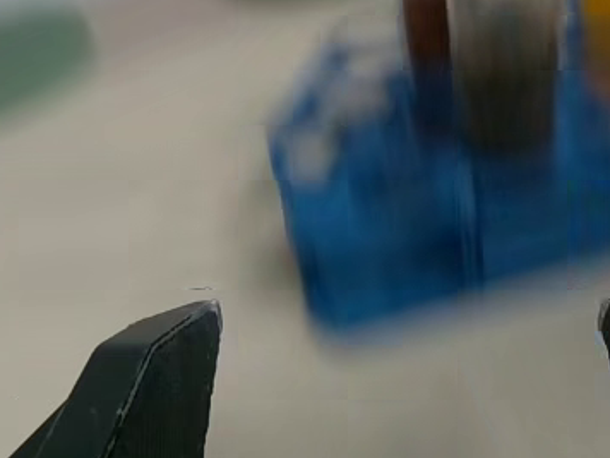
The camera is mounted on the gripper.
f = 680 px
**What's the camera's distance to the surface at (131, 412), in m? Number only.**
0.068

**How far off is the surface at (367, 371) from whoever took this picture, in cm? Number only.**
19.8

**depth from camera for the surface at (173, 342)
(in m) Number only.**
0.083

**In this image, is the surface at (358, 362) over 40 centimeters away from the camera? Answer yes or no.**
no

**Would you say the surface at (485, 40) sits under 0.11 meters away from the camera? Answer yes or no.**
no

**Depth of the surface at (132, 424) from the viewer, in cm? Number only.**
6.8

